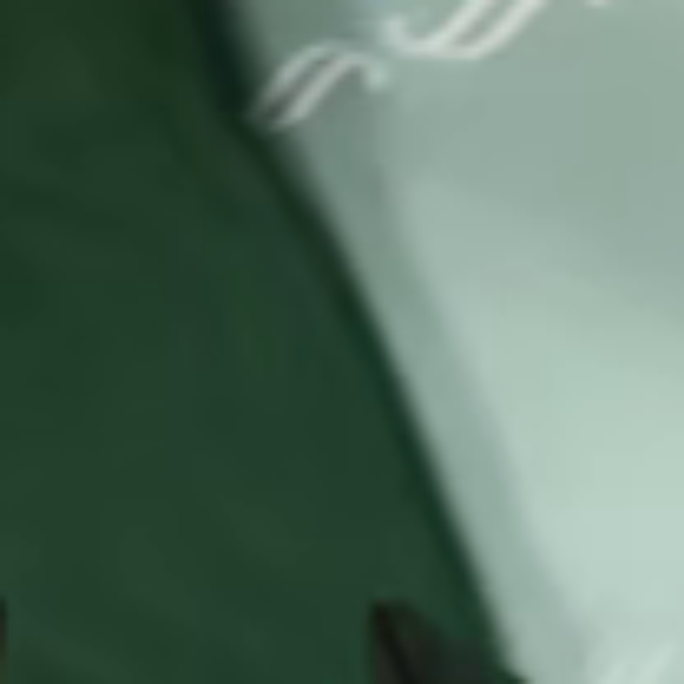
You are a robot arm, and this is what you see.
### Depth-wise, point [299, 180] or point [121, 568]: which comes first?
point [299, 180]

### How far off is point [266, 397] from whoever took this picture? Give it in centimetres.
25.1

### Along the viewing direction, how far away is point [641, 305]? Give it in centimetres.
20.4

